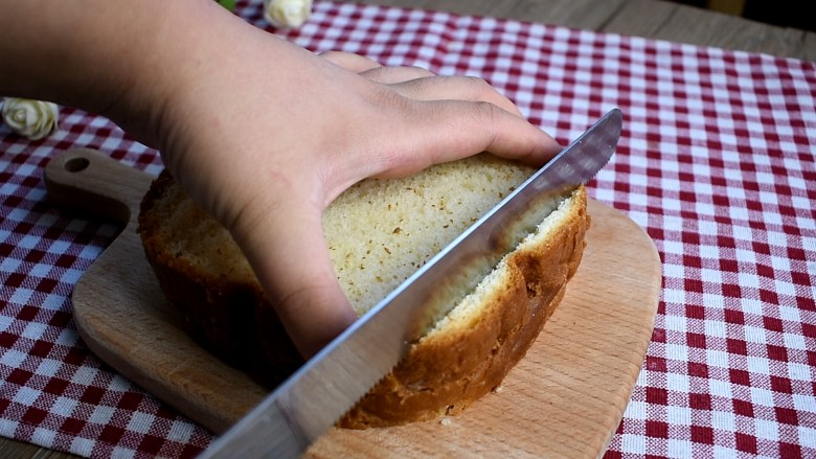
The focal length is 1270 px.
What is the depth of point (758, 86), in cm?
74.1
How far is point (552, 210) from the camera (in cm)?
54.1
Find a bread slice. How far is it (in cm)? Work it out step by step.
Pixel: (375, 270)
Edge pixels: (158, 279), (566, 282)
Apparent span = sqrt((566 - 158)^2 + (282 - 279)^2) = 408 px
Actual span: about 16.6 cm
Depth = focal length * actual span / apparent span = 1270 * 16.6 / 408 = 51.7 cm
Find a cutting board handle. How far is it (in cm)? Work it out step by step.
Pixel: (96, 184)
Edge pixels: (45, 168), (141, 198)
Apparent span = sqrt((141 - 45)^2 + (198 - 168)^2) = 101 px
Actual span: about 4.9 cm
Depth = focal length * actual span / apparent span = 1270 * 4.9 / 101 = 61.6 cm
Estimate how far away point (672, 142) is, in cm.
69.4
